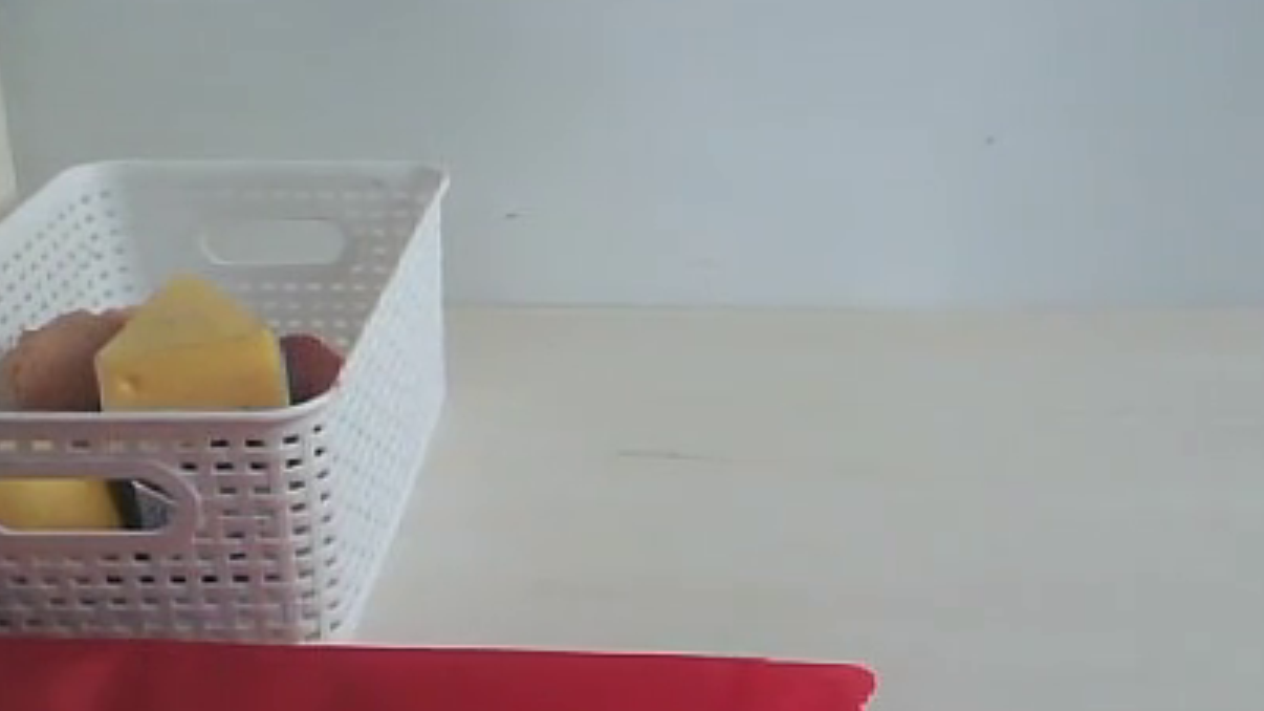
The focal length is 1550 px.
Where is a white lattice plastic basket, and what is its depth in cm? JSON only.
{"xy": [268, 545], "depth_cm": 44.2}
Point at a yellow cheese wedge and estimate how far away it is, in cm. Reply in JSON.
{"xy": [193, 347], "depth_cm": 46.7}
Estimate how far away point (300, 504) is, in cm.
44.0
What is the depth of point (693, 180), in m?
0.681
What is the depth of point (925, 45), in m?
0.648
